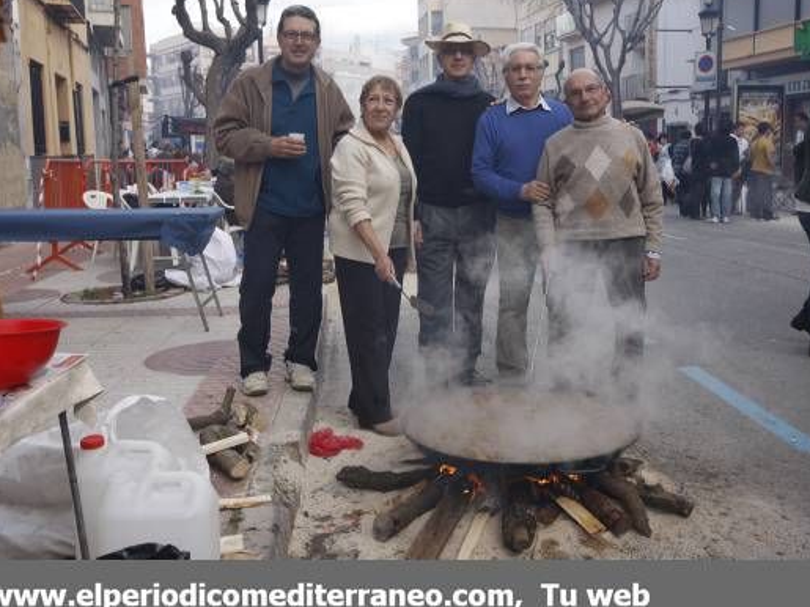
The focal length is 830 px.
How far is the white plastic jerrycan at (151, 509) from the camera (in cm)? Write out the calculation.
Opposite edges: (99, 515), (220, 515)
Physical span ~ 34.9 cm
Span in the image = 220 - 99 = 121 px
Distance = focal length * physical span / span in the image = 830 * 34.9 / 121 = 239.4 cm
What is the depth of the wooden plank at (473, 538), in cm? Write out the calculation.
Opposite edges: (484, 511), (462, 560)
Physical span ~ 19.7 cm
Span in the image = sqrt((484 - 462)**2 + (560 - 511)**2) = 54 px
Distance = focal length * physical span / span in the image = 830 * 19.7 / 54 = 302.8 cm
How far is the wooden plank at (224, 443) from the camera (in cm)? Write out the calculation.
Opposite edges: (203, 451), (250, 435)
Physical span ~ 21.1 cm
Span in the image = sqrt((250 - 203)**2 + (451 - 435)**2) = 50 px
Distance = focal length * physical span / span in the image = 830 * 21.1 / 50 = 350.3 cm
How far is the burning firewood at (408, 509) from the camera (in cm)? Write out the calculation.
Opposite edges: (373, 535), (443, 483)
Physical span ~ 33.3 cm
Span in the image = sqrt((443 - 373)**2 + (535 - 483)**2) = 87 px
Distance = focal length * physical span / span in the image = 830 * 33.3 / 87 = 317.7 cm
